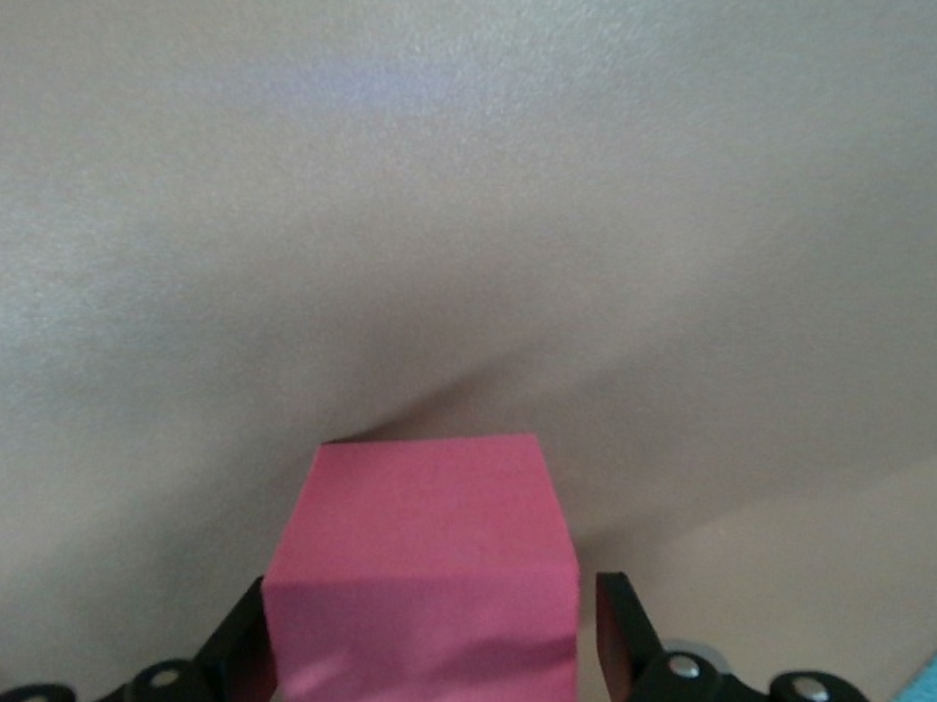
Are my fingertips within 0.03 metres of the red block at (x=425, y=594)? no
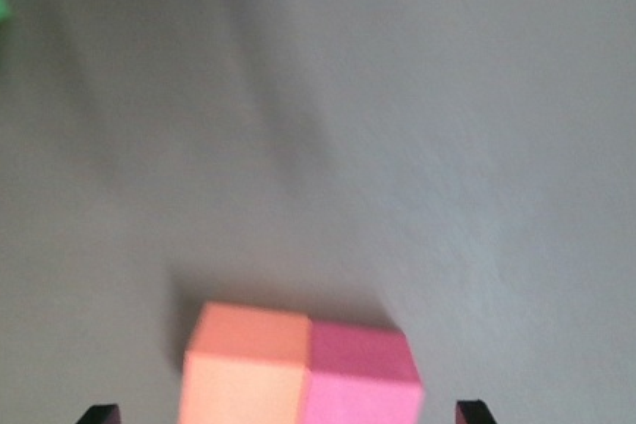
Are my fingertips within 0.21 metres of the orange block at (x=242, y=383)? yes
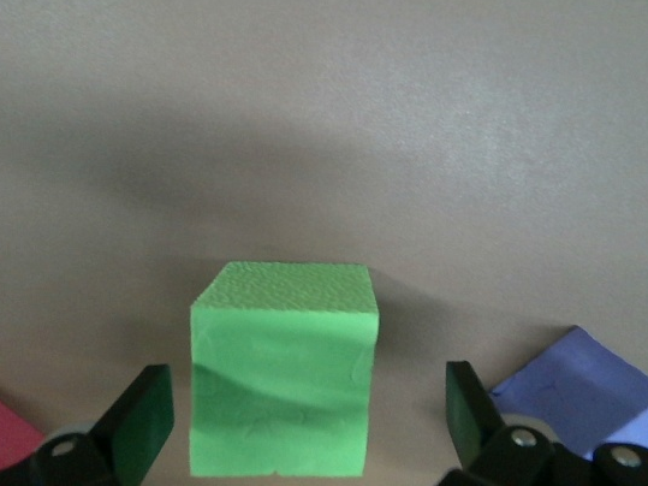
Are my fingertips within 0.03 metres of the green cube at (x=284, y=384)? yes
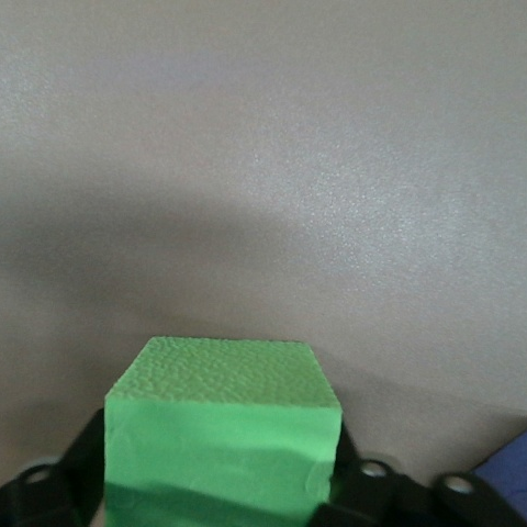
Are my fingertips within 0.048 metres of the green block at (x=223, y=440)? no
